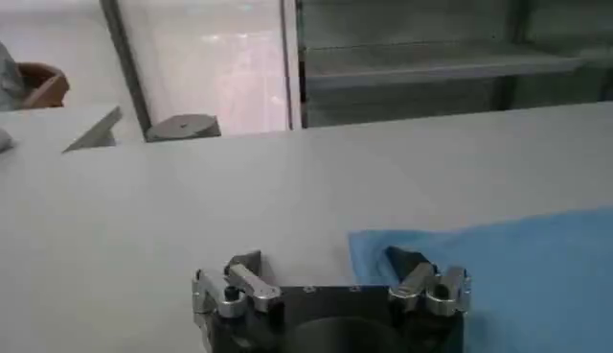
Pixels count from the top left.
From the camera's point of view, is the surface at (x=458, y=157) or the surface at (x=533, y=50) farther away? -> The surface at (x=533, y=50).
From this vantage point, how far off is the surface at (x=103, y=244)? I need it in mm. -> 252 mm.
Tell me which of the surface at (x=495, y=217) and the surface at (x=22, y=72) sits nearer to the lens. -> The surface at (x=495, y=217).
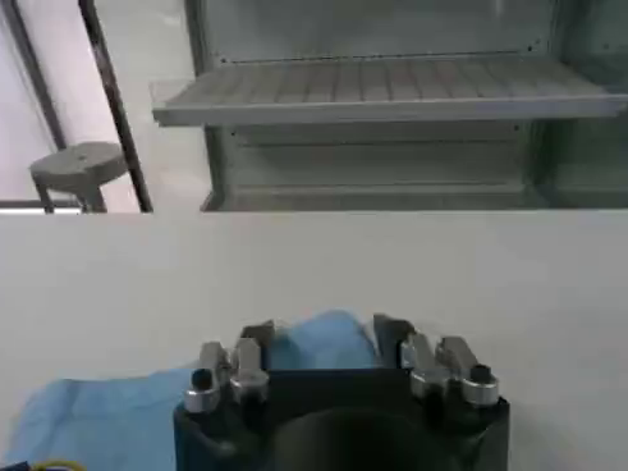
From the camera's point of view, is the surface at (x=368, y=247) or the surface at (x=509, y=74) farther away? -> The surface at (x=509, y=74).
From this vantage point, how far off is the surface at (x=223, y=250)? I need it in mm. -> 305 mm.
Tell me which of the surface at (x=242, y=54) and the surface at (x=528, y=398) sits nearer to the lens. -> The surface at (x=528, y=398).
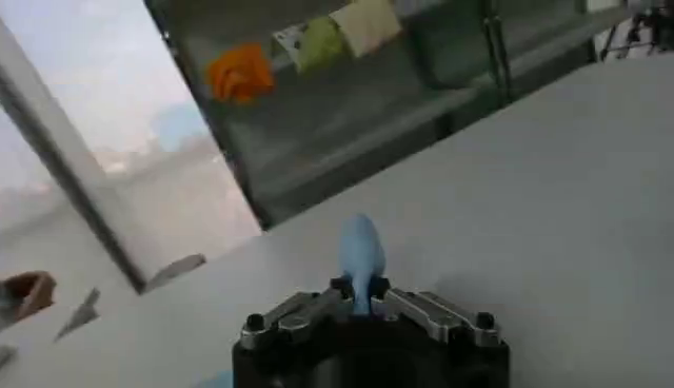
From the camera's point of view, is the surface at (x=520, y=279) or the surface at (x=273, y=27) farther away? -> The surface at (x=273, y=27).
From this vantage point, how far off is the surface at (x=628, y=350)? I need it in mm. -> 213 mm.
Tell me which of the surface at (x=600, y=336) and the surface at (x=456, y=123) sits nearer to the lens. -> The surface at (x=600, y=336).
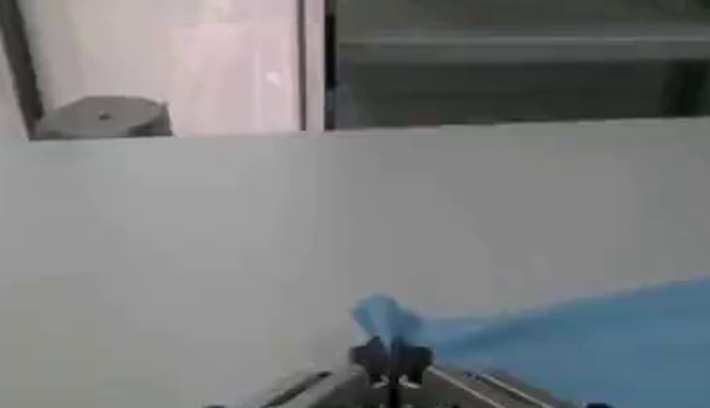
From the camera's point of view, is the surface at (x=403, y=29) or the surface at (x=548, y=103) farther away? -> The surface at (x=548, y=103).
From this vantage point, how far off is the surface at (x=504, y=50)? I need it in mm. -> 977 mm.
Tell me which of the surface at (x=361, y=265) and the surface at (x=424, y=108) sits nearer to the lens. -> The surface at (x=361, y=265).
